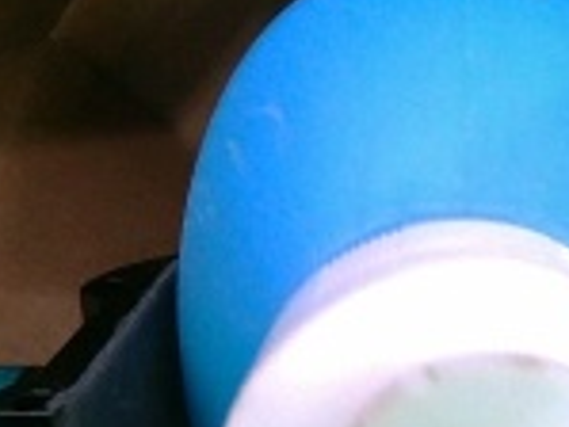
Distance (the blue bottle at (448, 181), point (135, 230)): 4 inches
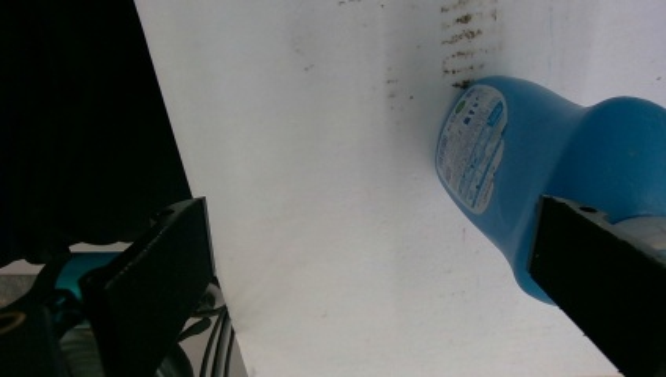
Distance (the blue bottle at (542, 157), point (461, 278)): 8 inches
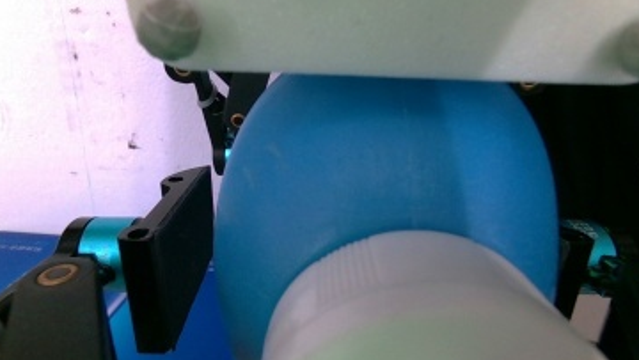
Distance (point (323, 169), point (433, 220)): 1 inch
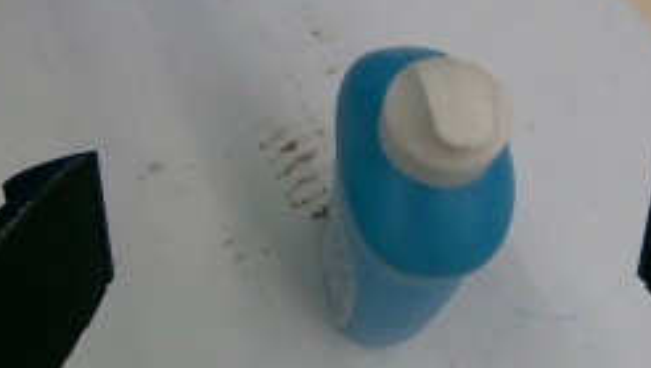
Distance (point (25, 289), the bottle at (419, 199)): 4 inches
